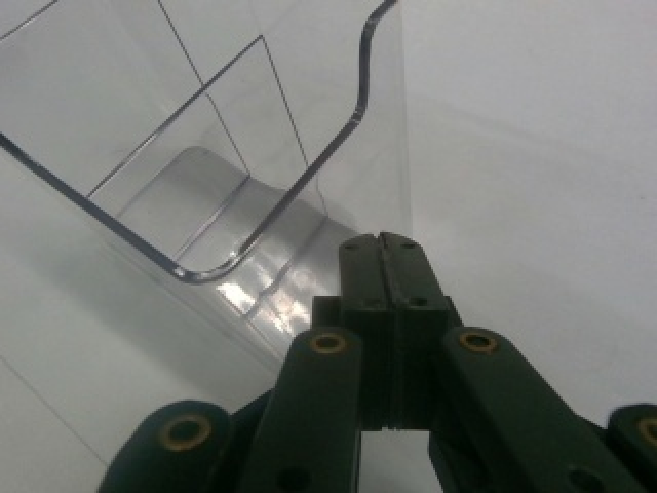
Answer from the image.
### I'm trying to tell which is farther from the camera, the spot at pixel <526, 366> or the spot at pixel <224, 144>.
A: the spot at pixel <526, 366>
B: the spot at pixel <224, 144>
B

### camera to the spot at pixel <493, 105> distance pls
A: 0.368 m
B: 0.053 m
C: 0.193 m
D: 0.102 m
C

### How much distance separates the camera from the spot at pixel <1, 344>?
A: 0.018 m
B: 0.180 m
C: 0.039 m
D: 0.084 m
B

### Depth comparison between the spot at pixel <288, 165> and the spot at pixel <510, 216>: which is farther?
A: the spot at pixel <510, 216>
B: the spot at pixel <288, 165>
B

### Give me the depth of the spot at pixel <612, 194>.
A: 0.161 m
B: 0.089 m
A

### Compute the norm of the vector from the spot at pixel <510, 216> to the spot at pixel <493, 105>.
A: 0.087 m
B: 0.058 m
B

